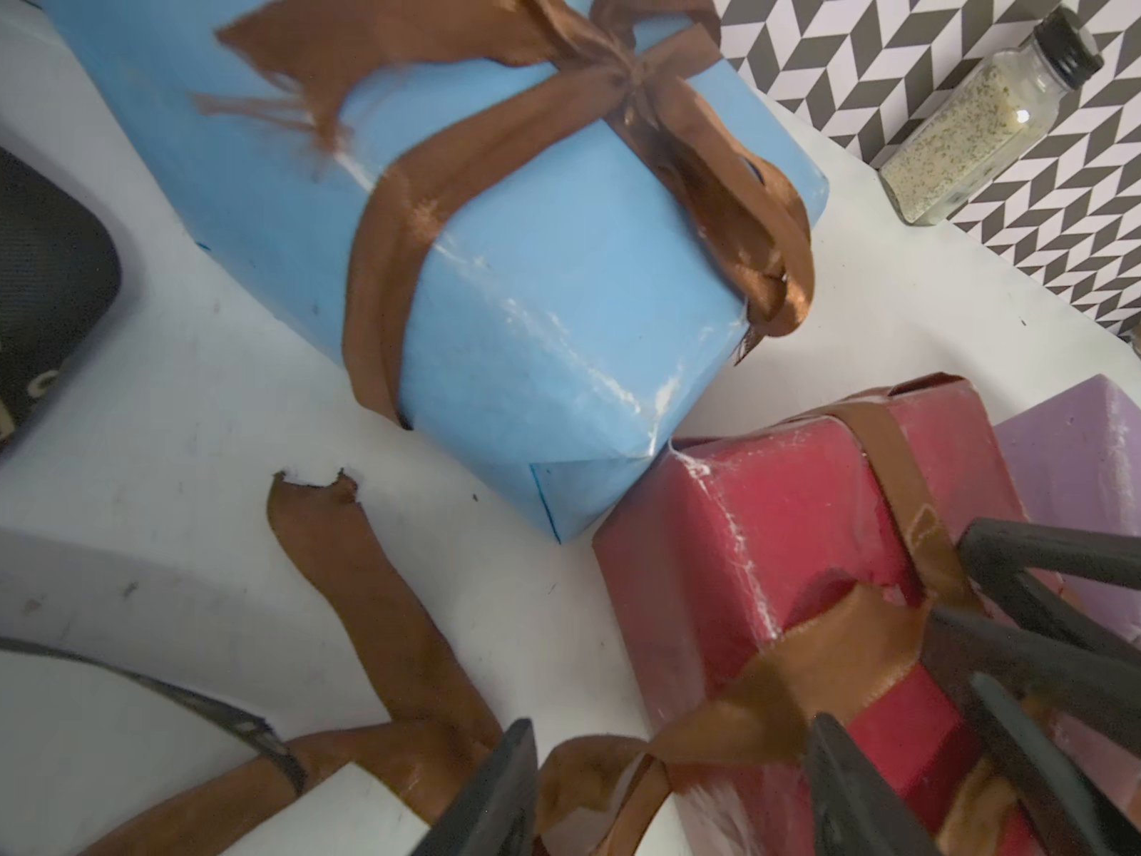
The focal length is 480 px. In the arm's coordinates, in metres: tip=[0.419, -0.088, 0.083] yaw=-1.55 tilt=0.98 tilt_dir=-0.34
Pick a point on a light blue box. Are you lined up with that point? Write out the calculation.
Light blue box: pixel (575, 325)
Spot straight below the gripper: (537, 702)
Error right in the picture: about -0.020 m (as if seen from straight overhead; perspective puts the point's pixel right of the landing spot)
Error up in the picture: about 0.073 m
Picture right, in the arm's axes = (cos(yaw), sin(yaw)) = (cos(-1.55), sin(-1.55)) = (0.021, -1.000)
Picture up, in the arm's axes = (-sin(yaw), cos(yaw)) = (1.000, 0.021)
Move = error right * picture right + error up * picture up = -0.020 * (0.021, -1.000) + 0.073 * (1.000, 0.021) = (0.073, 0.022) m
Goal = tip + move = (0.419, -0.088) + (0.073, 0.022) = (0.492, -0.066) m
Distance to move = sqrt(0.073^2 + 0.022^2) = 0.076 m
Lined up (within 0.02 m)? 0.076 >= 0.02, so no
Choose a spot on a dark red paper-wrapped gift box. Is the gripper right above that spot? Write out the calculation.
Dark red paper-wrapped gift box: pixel (751, 527)
Spot straight below the gripper: (537, 702)
Error right in the picture: about 0.028 m
Error up in the picture: about 0.037 m
Picture right, in the arm's axes = (cos(yaw), sin(yaw)) = (cos(-1.55), sin(-1.55)) = (0.021, -1.000)
Picture up, in the arm's axes = (-sin(yaw), cos(yaw)) = (1.000, 0.021)
Move = error right * picture right + error up * picture up = 0.028 * (0.021, -1.000) + 0.037 * (1.000, 0.021) = (0.038, -0.027) m
Goal = tip + move = (0.419, -0.088) + (0.038, -0.027) = (0.457, -0.115) m
Distance to move = sqrt(0.038^2 + (-0.027)^2) = 0.047 m
Lined up (within 0.02 m)? 0.047 >= 0.02, so no
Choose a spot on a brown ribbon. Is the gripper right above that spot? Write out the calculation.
Brown ribbon: pixel (314, 46)
Spot straight below the gripper: (537, 702)
Error right in the picture: about -0.078 m
Error up in the picture: about 0.113 m
Picture right, in the arm's axes = (cos(yaw), sin(yaw)) = (cos(-1.55), sin(-1.55)) = (0.021, -1.000)
Picture up, in the arm's axes = (-sin(yaw), cos(yaw)) = (1.000, 0.021)
Move = error right * picture right + error up * picture up = -0.078 * (0.021, -1.000) + 0.113 * (1.000, 0.021) = (0.111, 0.080) m
Goal = tip + move = (0.419, -0.088) + (0.111, 0.080) = (0.530, -0.008) m
Distance to move = sqrt(0.111^2 + 0.080^2) = 0.137 m
Lined up (within 0.02 m)? 0.137 >= 0.02, so no
